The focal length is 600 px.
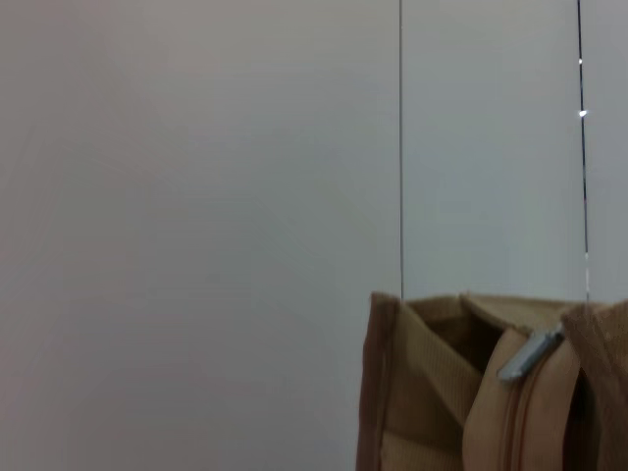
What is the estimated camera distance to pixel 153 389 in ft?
1.51

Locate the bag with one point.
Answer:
(423,392)

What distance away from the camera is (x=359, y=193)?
578 mm

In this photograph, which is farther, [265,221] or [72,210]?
[265,221]

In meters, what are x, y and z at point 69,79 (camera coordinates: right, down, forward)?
(-0.164, -0.109, 0.416)

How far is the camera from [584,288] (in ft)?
2.78

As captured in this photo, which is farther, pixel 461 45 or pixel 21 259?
pixel 461 45

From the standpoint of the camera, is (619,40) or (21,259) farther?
(619,40)

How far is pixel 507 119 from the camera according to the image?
0.74m

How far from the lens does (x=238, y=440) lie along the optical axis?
1.639 feet

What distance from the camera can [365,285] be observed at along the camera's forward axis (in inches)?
23.01

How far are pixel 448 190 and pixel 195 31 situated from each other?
33.5cm

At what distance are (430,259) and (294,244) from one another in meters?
0.18

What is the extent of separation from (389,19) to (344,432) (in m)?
0.40

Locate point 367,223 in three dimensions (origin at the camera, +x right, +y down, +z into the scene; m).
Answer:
(0.059, -0.015, 0.586)

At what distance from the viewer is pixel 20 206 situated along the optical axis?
407 millimetres

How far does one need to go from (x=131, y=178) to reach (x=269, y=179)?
0.12 m

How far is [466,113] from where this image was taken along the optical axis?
2.251 feet
